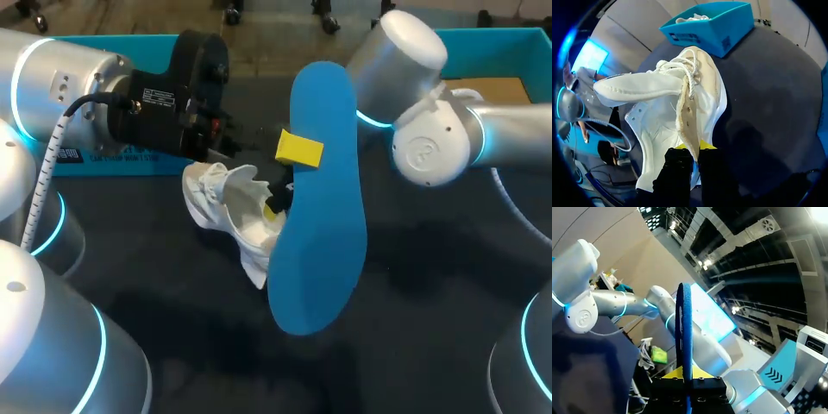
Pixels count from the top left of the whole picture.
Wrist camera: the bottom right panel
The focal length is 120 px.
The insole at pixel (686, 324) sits 3.4in from the camera.
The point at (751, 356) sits 95.1in from the camera.
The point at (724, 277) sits 238.1in from the camera.
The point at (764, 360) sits 81.5in from the camera.
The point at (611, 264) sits 79.4in from the camera.
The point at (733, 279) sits 220.7in from the camera.
